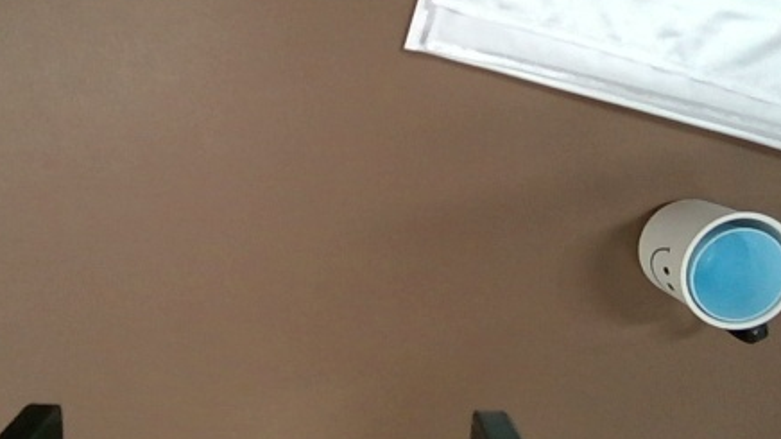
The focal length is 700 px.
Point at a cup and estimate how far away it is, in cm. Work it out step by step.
Position in the image: (719, 258)
Opposite edges: (705, 320), (730, 209)
Apparent size = √((730 - 705)² + (320 - 209)²) = 114 px
Real size ≈ 9.1 cm
Depth = focal length · real size / apparent size = 700 · 9.1 / 114 = 55.9 cm
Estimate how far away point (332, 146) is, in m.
0.613
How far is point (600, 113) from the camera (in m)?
0.609
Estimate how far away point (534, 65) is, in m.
0.597
